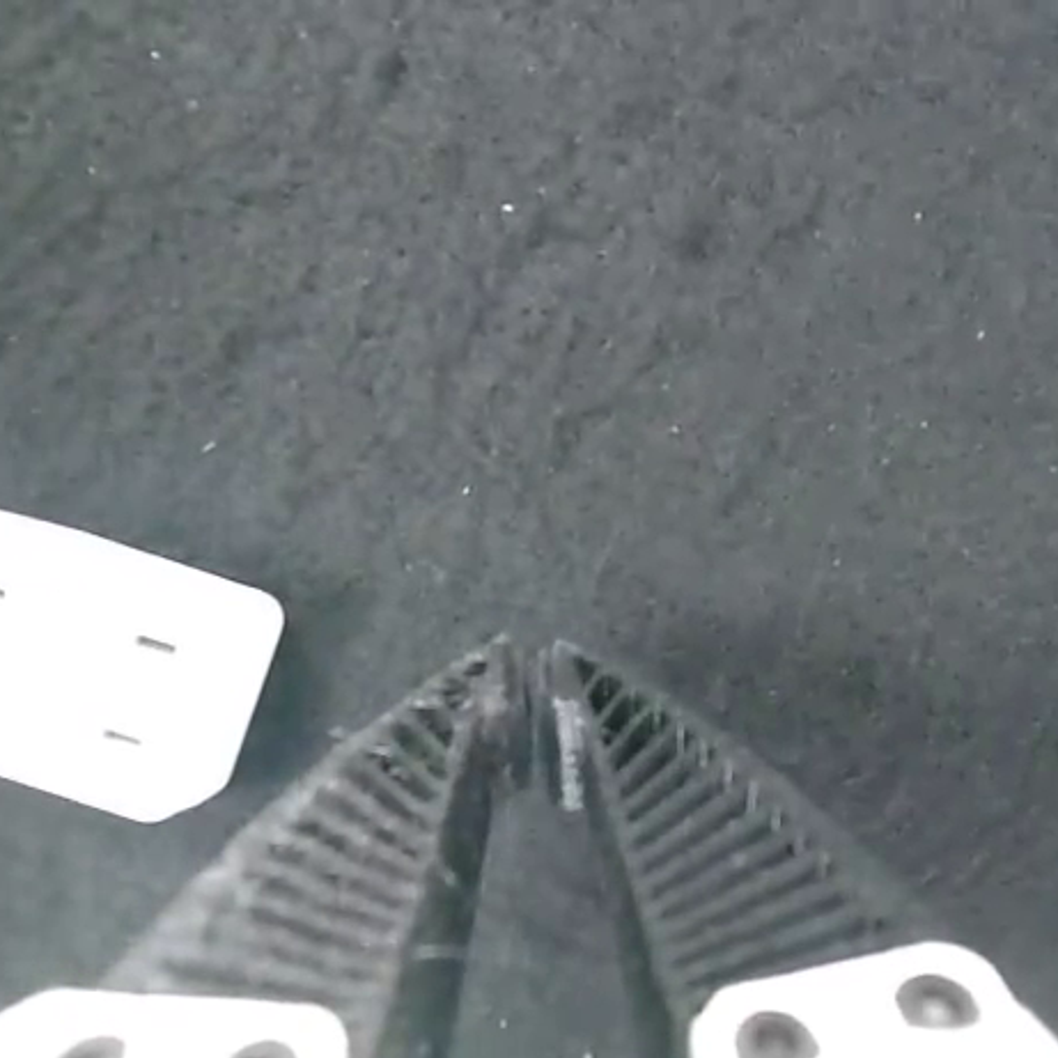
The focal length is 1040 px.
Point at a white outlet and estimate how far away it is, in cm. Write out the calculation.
Pixel: (81, 666)
Opposite edges: (15, 779), (96, 537)
Span in pixels = √((96 − 15)² + (779 − 537)²) = 255 px
Real span ≈ 3.2 cm
Depth = focal length × real span / span in pixels = 1040 × 3.2 / 255 = 13.1 cm
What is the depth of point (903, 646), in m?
0.146
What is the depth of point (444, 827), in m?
0.096
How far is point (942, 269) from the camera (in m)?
0.150
